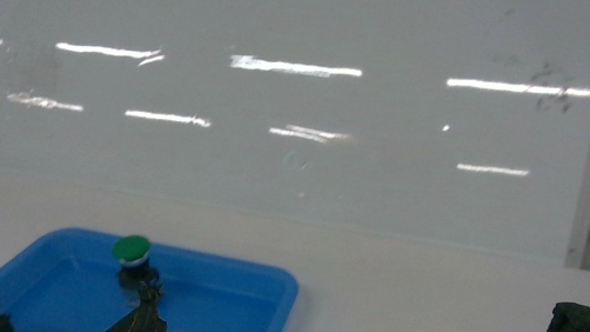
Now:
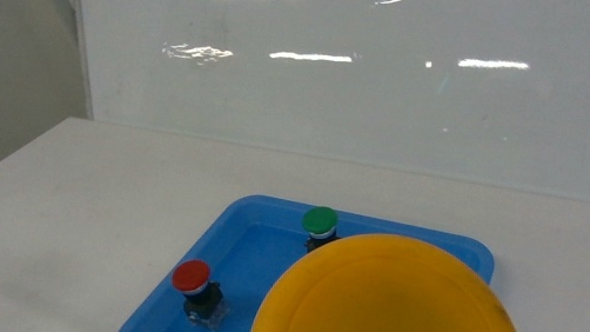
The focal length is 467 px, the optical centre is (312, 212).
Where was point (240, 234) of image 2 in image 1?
[48, 269]
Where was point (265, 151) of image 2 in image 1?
[90, 188]
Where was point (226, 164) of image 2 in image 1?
[44, 199]
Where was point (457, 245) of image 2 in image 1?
[269, 273]
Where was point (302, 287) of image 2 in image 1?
moved
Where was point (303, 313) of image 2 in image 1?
out of view
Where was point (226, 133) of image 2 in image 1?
[49, 169]
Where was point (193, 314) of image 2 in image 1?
out of view
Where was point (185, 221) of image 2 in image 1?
out of view
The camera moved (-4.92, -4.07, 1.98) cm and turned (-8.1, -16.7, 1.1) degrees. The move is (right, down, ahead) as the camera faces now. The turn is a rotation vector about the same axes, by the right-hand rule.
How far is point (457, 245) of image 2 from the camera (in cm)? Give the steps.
Match in image 1: (269, 273)
Lens distortion: small
Without the rotation = (269, 273) rotated by (8.1, 16.7, -1.1) degrees = (407, 206)
Shift in x = 407 - 457 = -50 px
Pixels from centre = 407 - 312 = 95 px
Depth = (focal length · move right - pixels from centre · move ahead) / shift = (467 · (-4.92) - 95 · 1.98) / (-50) = (-2297.64 - 188.1) / (-50) = -2485.74 / (-50) = 49.7 cm
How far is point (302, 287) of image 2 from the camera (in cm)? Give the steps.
Match in image 1: it moved, so can't triangulate
Depth ≈ 6.8 cm
